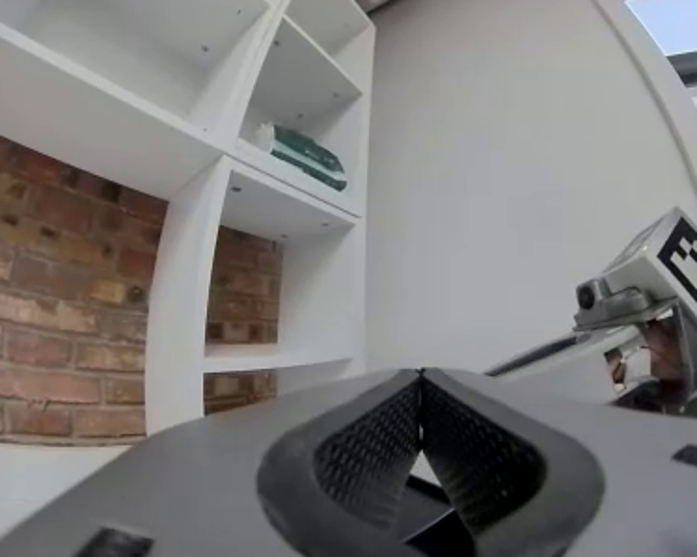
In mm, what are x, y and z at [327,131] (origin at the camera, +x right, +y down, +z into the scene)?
(-66, -363, 650)

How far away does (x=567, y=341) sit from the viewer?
170 millimetres

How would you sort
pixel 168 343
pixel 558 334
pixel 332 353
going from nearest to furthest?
pixel 168 343
pixel 332 353
pixel 558 334

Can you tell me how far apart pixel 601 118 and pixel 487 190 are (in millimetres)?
403

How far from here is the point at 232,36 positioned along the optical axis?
0.441 metres

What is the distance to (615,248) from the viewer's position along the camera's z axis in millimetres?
470

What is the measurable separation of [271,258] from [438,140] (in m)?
0.646

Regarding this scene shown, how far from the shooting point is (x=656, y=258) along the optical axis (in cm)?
9.8

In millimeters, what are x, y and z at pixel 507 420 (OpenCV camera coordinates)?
(40, 40, 65)

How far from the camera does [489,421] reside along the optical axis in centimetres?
6.8

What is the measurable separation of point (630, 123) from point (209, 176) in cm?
96.4

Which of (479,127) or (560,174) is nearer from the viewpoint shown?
(560,174)

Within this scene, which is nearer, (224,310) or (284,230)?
(284,230)

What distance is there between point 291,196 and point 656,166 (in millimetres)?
850

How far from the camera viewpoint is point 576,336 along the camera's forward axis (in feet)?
0.536

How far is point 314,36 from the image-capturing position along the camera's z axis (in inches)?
27.40

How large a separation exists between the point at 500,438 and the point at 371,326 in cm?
85.3

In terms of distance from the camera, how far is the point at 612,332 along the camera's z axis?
0.117 m

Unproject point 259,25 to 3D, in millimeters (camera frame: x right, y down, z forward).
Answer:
(-181, -420, 373)

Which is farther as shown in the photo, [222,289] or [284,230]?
[222,289]

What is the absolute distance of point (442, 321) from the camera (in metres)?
0.756

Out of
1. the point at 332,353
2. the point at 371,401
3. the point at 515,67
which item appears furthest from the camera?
the point at 515,67

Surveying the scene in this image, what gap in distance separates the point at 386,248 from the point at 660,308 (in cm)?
81.9
